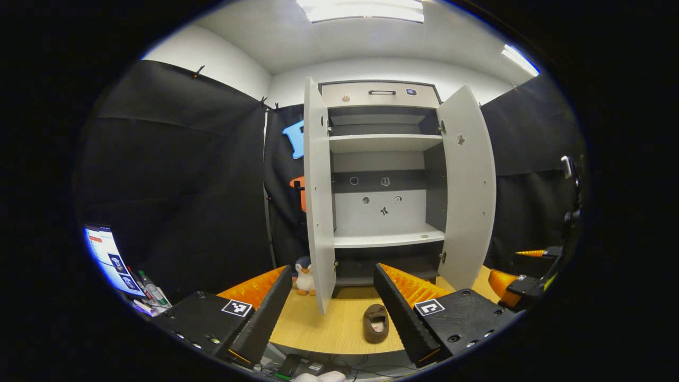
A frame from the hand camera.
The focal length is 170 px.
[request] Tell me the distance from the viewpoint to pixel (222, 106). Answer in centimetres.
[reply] about 70.9 centimetres
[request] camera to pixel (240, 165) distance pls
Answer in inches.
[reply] about 36.2 inches
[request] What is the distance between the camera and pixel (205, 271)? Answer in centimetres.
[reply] about 58.7 centimetres
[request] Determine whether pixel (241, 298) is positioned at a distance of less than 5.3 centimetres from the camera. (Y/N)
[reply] N
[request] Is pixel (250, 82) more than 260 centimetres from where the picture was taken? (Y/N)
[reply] N
